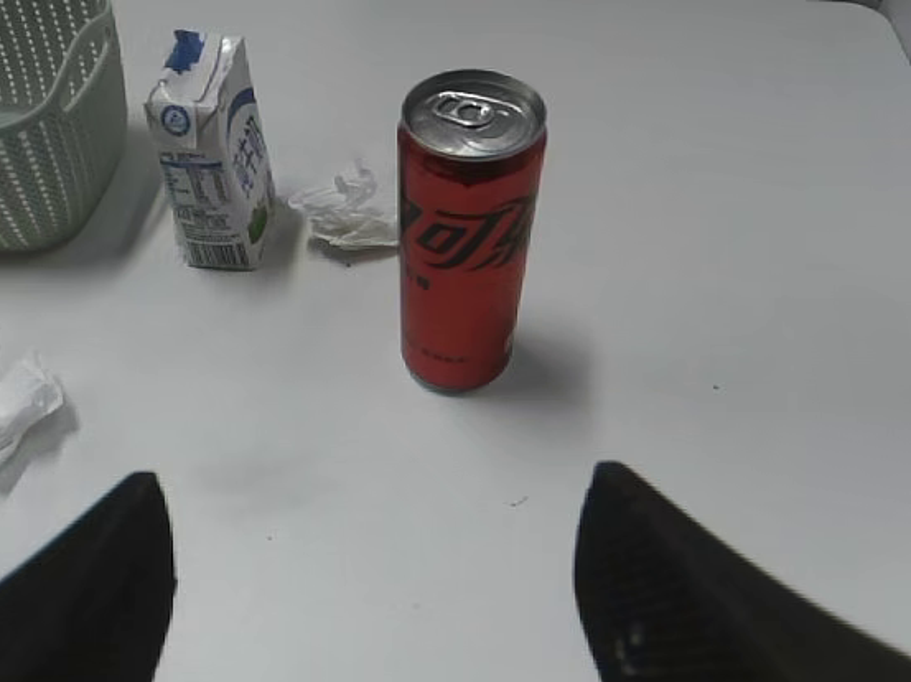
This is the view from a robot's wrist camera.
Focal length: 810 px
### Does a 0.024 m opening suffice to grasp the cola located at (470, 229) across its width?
no

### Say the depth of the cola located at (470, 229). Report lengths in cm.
About 31.3 cm from the camera.

